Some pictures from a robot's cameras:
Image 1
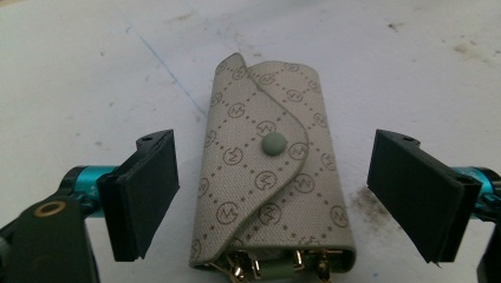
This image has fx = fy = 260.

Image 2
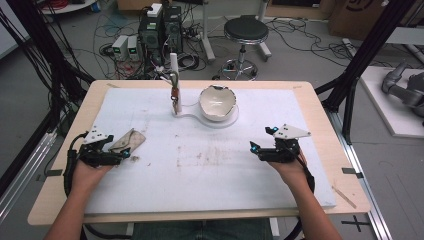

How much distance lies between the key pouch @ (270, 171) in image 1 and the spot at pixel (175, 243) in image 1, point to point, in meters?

Around 0.055 m.

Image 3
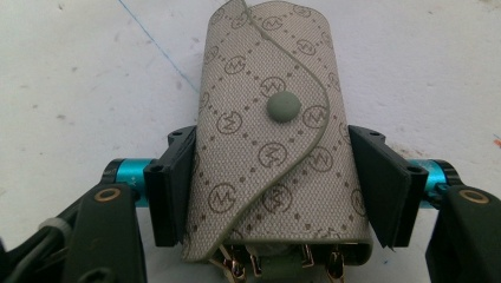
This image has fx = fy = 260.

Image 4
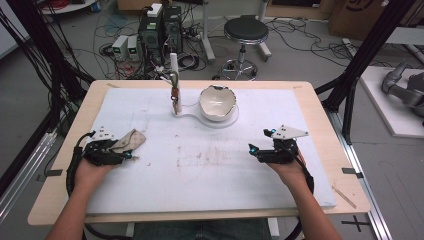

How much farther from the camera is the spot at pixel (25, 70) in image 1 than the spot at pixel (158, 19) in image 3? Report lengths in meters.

0.038 m.

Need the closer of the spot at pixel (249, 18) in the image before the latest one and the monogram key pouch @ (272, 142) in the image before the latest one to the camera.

The monogram key pouch @ (272, 142) in the image before the latest one.

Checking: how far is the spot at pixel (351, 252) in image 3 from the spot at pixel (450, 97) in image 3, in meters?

Around 0.096 m.

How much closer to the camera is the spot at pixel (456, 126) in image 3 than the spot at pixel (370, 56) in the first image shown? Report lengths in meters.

0.073 m.

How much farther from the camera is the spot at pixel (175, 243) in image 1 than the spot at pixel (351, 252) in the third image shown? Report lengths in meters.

0.038 m.

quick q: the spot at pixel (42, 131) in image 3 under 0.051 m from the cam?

Nope.

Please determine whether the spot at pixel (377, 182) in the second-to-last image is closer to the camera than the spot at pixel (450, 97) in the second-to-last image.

Yep.

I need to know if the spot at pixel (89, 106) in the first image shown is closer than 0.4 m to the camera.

Yep.

